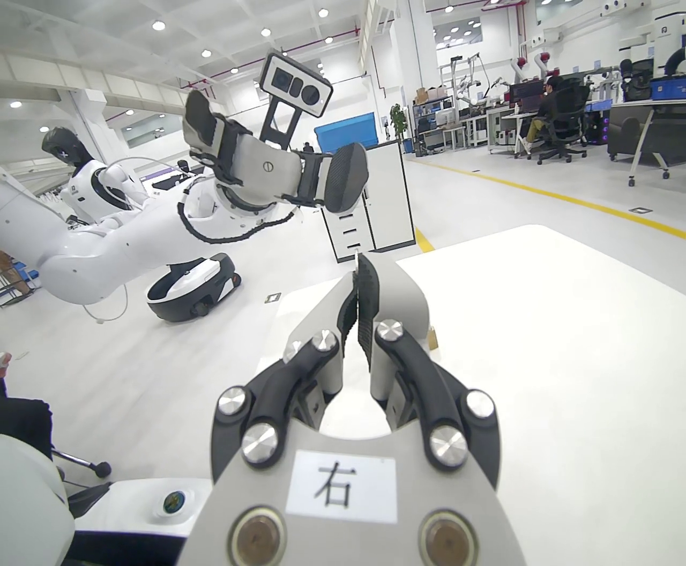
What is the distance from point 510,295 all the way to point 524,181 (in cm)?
354.7

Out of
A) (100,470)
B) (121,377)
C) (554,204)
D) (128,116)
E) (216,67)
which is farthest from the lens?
(216,67)

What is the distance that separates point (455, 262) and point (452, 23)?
7.398 metres

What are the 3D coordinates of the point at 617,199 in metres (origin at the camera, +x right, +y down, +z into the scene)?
(2.234, -0.541, 2.118)

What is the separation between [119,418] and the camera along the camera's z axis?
111.7cm

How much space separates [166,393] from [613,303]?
1.681 meters

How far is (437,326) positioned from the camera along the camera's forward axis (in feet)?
1.231

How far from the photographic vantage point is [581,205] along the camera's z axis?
2.228 meters

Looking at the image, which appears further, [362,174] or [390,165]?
[390,165]

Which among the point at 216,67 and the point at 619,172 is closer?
the point at 619,172

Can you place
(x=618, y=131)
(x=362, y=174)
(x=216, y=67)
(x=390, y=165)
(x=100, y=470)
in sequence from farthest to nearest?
1. (x=216, y=67)
2. (x=618, y=131)
3. (x=390, y=165)
4. (x=100, y=470)
5. (x=362, y=174)

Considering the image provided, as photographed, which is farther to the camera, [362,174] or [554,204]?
[554,204]

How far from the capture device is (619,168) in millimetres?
2753

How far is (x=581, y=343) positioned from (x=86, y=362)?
2677 mm

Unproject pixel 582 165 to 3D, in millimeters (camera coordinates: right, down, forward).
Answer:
(2830, -1216, 3141)

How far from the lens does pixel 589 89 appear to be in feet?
11.244

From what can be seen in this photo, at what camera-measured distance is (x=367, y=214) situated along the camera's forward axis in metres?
2.136

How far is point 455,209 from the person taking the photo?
2.996 m

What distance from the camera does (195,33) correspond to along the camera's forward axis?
417.1 centimetres

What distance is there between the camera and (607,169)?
2811 millimetres

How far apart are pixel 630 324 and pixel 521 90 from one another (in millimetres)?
5332

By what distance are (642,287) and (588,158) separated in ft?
14.153

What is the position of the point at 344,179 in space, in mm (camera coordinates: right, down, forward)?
(-7, -69, 210)
